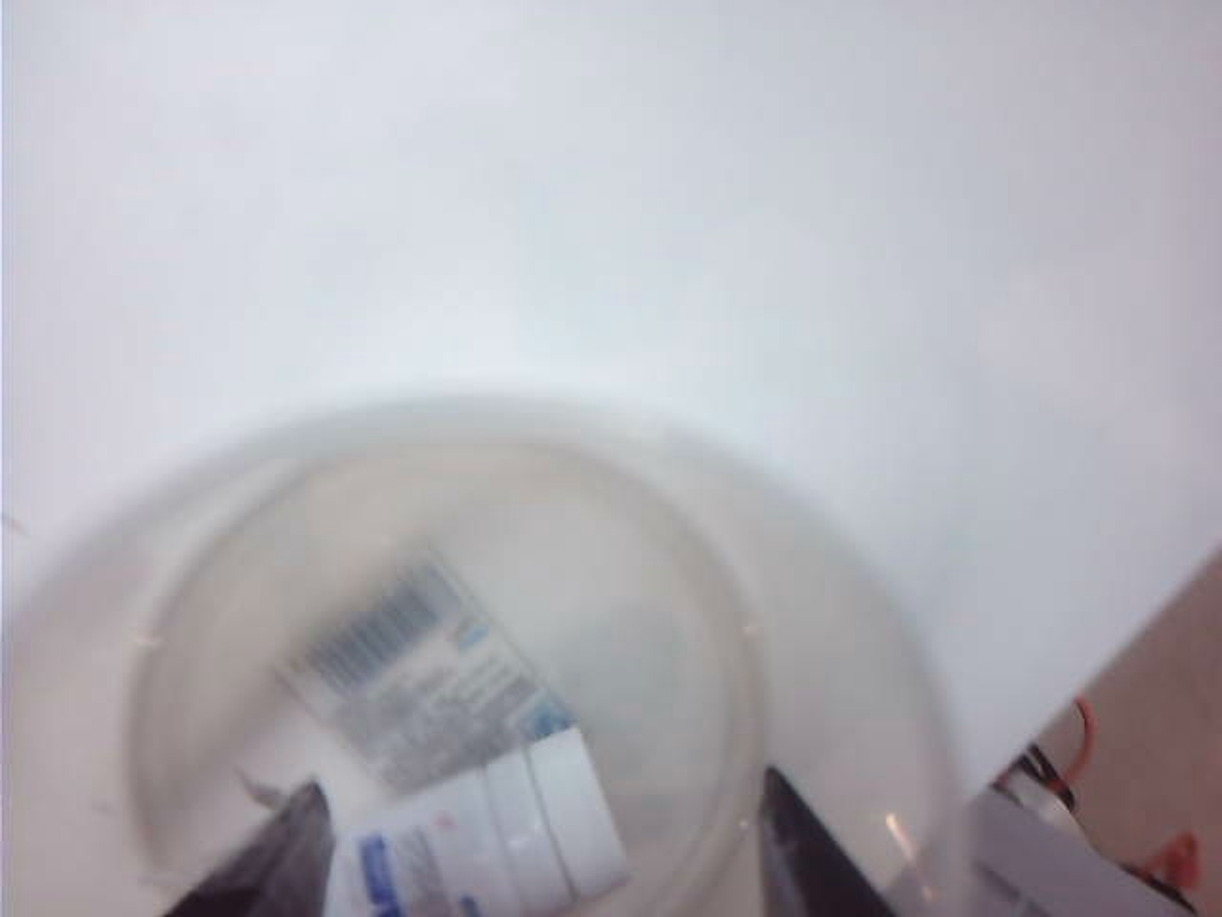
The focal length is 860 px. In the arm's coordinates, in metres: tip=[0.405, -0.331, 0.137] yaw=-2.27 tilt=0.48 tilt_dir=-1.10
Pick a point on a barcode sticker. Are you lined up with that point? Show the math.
Barcode sticker: pixel (417, 679)
Going straight down, the gripper lands at: (495, 603)
Gap right in the image ≈ -0.016 m
Gap up in the image ≈ -0.017 m
Image right, in the arm's axes = (cos(yaw), sin(yaw)) = (cos(-2.27), sin(-2.27)) = (-0.644, -0.765)
Image up, in the arm's axes = (-sin(yaw), cos(yaw)) = (0.765, -0.644)
Move = gap right × image right + gap up × image up = -0.016 × (-0.644, -0.765) + (-0.017) × (0.765, -0.644) = (-0.003, 0.023) m
Goal = tip + move = (0.405, -0.331) + (-0.003, 0.023) = (0.402, -0.308) m
Distance to move = √((-0.003)² + 0.023²) = 0.023 m
Lined up (within 0.02 m)? 0.023 ≥ 0.02, so no
